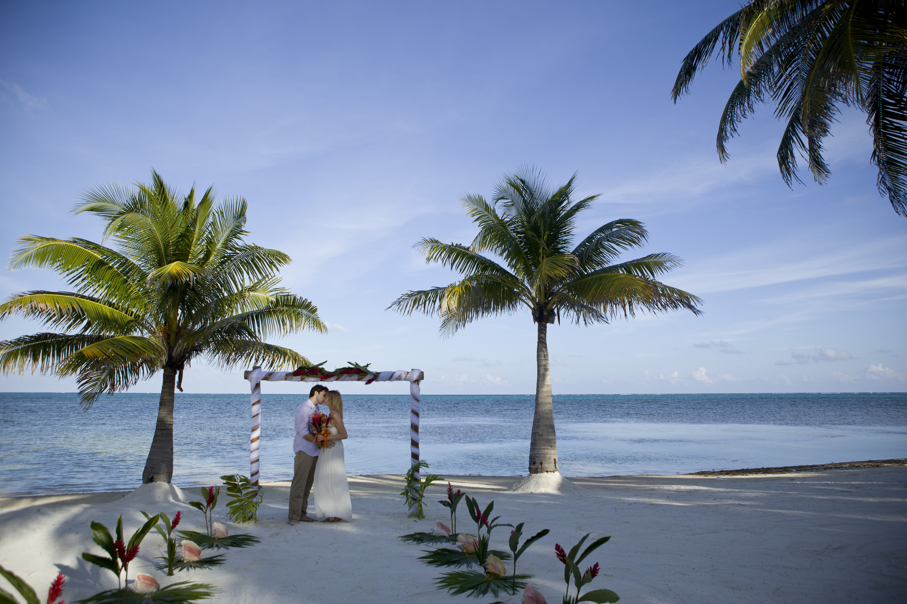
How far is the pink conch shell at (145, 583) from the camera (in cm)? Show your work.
Opposite edges: (131, 586), (159, 585)
Physical span ≈ 22.8 cm
Span in pixels = √((159 − 131)² + (586 − 585)²) = 28 px
Focal length ≈ 500 px
Depth = focal length × physical span ÷ span in pixels = 500 × 22.8 ÷ 28 = 407.1 cm
